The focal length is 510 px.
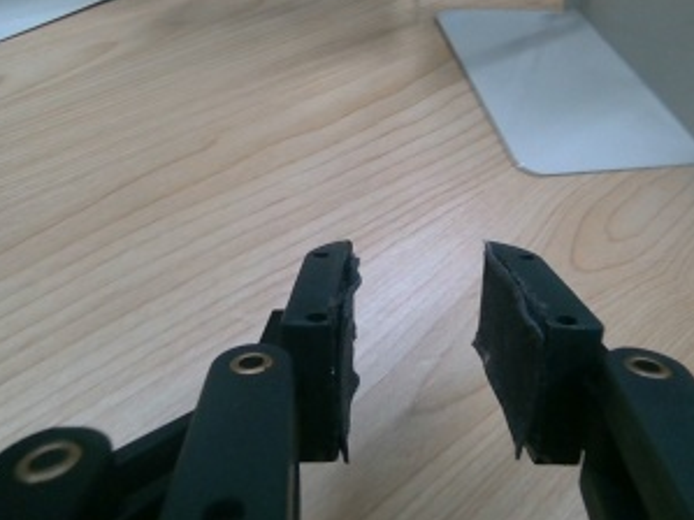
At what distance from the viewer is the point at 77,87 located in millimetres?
218

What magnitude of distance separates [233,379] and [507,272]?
0.167 feet

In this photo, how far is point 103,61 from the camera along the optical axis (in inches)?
9.15

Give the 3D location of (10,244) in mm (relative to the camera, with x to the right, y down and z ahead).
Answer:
(-105, -5, 162)

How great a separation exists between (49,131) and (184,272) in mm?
94

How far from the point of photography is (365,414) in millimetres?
130

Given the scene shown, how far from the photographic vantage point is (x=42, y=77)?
0.727 ft

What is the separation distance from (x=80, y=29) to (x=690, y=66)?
28.4 centimetres

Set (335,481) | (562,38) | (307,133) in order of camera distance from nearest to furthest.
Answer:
1. (335,481)
2. (307,133)
3. (562,38)

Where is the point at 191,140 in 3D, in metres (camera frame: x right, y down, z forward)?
(-0.060, -0.046, 0.198)

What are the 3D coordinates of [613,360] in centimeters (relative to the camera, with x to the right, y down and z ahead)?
(3.7, 1.4, 6.8)

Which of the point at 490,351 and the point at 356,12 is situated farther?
the point at 356,12

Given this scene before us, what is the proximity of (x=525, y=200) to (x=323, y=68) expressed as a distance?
11.5cm

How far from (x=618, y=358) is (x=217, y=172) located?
153mm

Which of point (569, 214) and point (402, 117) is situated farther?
point (402, 117)

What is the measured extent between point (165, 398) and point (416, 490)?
6.7 cm

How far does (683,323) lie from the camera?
0.490 ft

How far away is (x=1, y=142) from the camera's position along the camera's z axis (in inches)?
7.61

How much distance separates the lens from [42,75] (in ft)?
0.733

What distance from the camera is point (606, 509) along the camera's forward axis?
0.064 m

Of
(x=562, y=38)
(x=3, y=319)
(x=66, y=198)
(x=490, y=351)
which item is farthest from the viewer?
(x=562, y=38)

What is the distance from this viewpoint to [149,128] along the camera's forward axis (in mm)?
202
